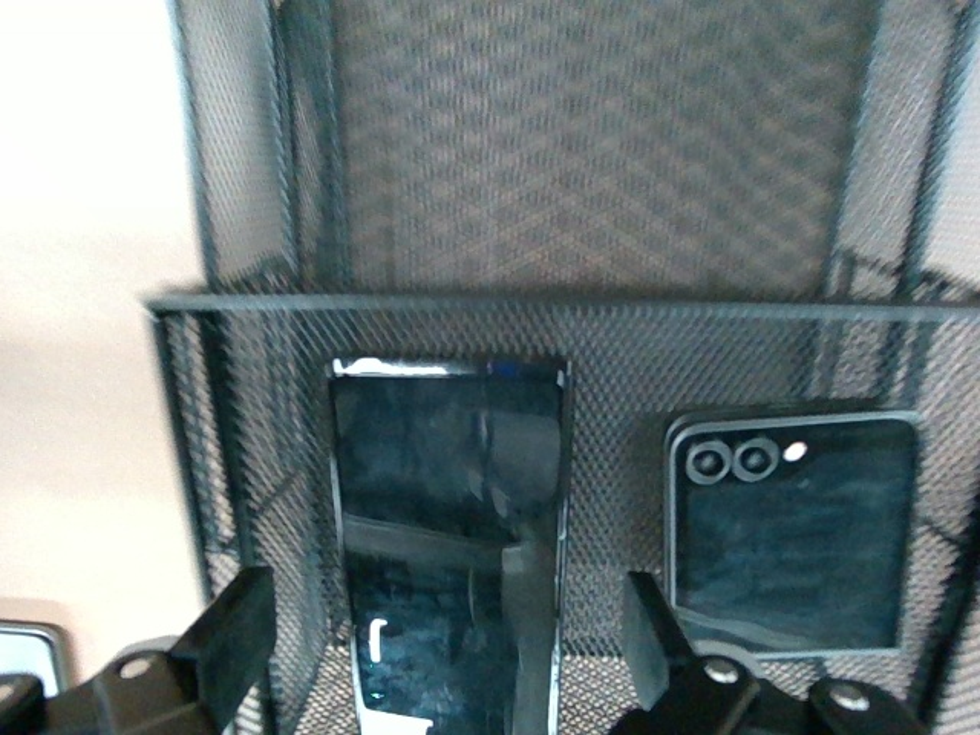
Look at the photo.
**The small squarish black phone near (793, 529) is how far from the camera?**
18.5 cm

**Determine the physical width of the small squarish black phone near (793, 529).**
7.8 cm

